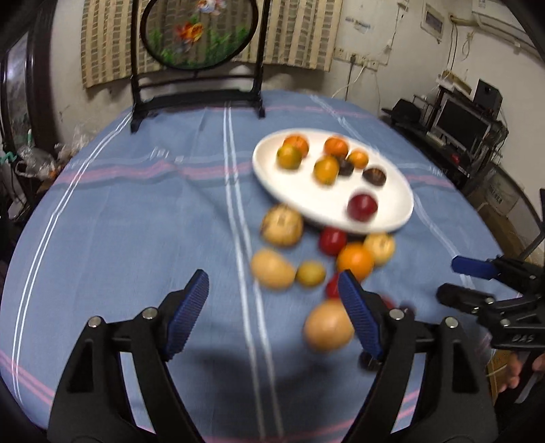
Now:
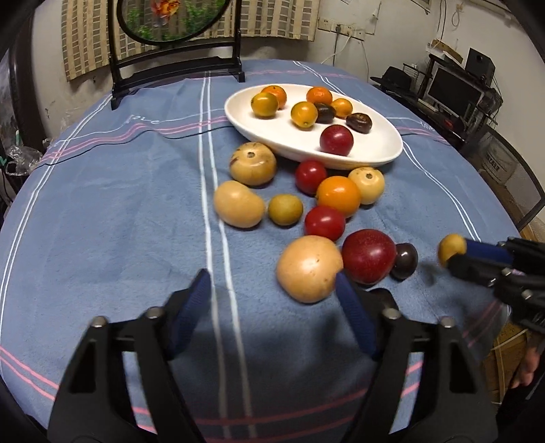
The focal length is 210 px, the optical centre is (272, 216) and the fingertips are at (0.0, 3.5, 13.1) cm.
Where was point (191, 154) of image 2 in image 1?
[221, 206]
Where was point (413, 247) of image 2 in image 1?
[412, 304]
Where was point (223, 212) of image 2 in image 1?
[259, 279]
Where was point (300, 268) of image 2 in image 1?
[324, 331]
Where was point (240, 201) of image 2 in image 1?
[274, 272]
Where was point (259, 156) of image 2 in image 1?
[289, 225]
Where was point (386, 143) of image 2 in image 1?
[398, 203]
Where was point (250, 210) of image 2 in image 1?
[283, 279]
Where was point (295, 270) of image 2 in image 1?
[320, 331]
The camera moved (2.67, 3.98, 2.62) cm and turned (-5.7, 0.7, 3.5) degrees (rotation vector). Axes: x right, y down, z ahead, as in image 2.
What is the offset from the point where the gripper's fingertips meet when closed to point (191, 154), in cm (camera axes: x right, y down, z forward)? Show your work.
Match in image 1: (221, 206)
Lens distortion: too large to triangulate
Estimated depth: about 22.6 cm
Right of the camera: about -9.5 cm
Down from the camera: about -7.4 cm
Offset = (right, down, depth) - fingertips = (-9.5, -7.4, 22.6) - (0.0, 3.5, 13.1) = (-9.5, -10.9, 9.5) cm
Between the fingers? no
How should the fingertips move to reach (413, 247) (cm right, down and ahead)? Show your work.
Match in image 1: (412, 304)
Lens distortion: too large to triangulate
Estimated depth: about 14.1 cm
Right of the camera: about 11.4 cm
Down from the camera: about 2.5 cm
Offset = (right, down, depth) - fingertips = (11.4, 2.5, 14.1) - (0.0, 3.5, 13.1) = (11.4, -1.0, 1.0) cm
Between the fingers? no
